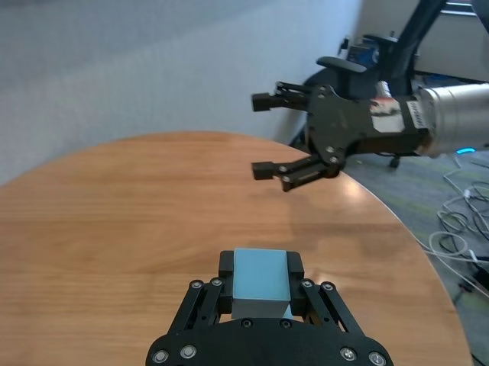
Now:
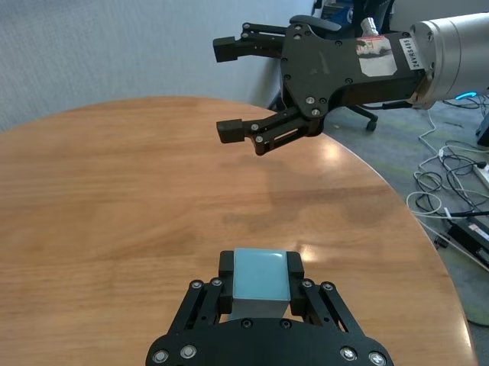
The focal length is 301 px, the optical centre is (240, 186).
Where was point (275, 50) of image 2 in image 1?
[302, 105]
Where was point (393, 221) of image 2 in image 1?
[405, 257]
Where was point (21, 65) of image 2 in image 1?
[84, 101]
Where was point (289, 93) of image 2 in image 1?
[312, 142]
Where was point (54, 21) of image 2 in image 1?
[114, 65]
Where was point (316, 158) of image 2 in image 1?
[335, 195]
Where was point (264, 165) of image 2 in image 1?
[288, 199]
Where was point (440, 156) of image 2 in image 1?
[466, 197]
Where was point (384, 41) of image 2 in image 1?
[394, 103]
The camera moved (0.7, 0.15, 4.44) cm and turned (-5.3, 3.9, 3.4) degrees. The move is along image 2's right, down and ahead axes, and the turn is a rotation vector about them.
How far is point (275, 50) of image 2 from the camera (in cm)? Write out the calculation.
In image 1: (302, 105)
Lens distortion: small
With the camera's turn undone = (302, 105) rotated by (5.3, -3.9, -3.4) degrees = (277, 72)
Parallax in y = 72 − 50 = 22 px
Pixels from centre = 72 − 186 = -114 px
Depth = (focal length × move down − pixels from centre × move ahead) ÷ parallax = (301 × 0.15 − (-114) × 4.44) ÷ 22 = (45.15 − (-506.16)) ÷ 22 = 551.31 ÷ 22 = 25.1 cm
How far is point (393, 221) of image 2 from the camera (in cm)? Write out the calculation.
In image 1: (405, 257)
Lens distortion: small
With the camera's turn undone = (405, 257) rotated by (5.3, -3.9, -3.4) degrees = (380, 218)
Parallax in x = 380 − 393 = -13 px
Pixels from centre = 380 − 240 = 140 px
Depth = (focal length × move right − pixels from centre × move ahead) ÷ parallax = (301 × 0.7 − 140 × 4.44) ÷ (-13) = (210.7 − 621.6) ÷ (-13) = -410.9 ÷ (-13) = 31.6 cm
